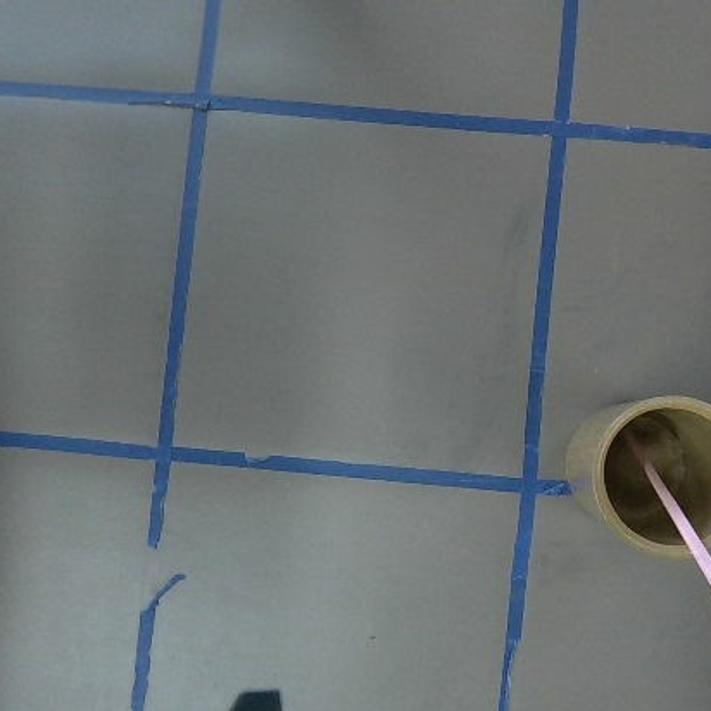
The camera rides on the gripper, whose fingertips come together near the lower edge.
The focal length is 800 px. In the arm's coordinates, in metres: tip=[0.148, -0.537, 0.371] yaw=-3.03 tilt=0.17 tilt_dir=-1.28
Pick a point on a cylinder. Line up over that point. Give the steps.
Cylinder: pixel (694, 444)
Where the gripper would land: (501, 543)
Error right in the image ≈ 0.118 m
Error up in the image ≈ 0.062 m
Image right, in the arm's axes = (cos(yaw), sin(yaw)) = (cos(-3.03), sin(-3.03)) = (-0.994, -0.111)
Image up, in the arm's axes = (-sin(yaw), cos(yaw)) = (0.111, -0.994)
Move = error right × image right + error up × image up = 0.118 × (-0.994, -0.111) + 0.062 × (0.111, -0.994) = (-0.110, -0.075) m
New position = tip + move = (0.148, -0.537) + (-0.110, -0.075) = (0.038, -0.612) m
Length of the move = √((-0.110)² + (-0.075)²) = 0.133 m
Lined up to begin with (within 0.02 m)? 0.133 ≥ 0.02, so no
